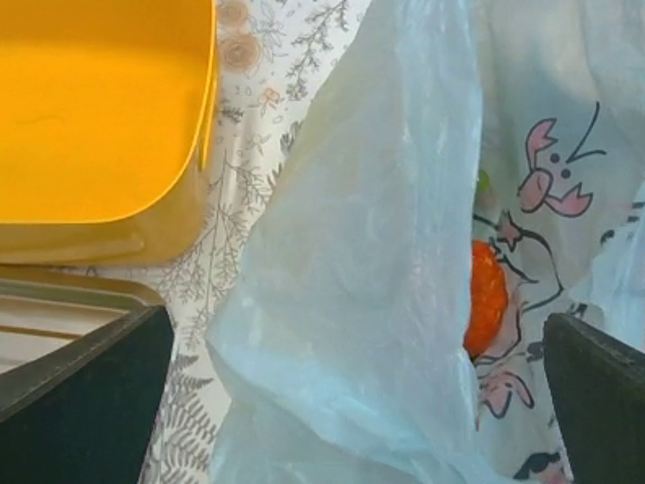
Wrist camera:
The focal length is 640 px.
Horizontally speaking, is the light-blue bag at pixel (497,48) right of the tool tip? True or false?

True.

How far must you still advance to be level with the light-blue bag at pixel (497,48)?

10.6 inches.

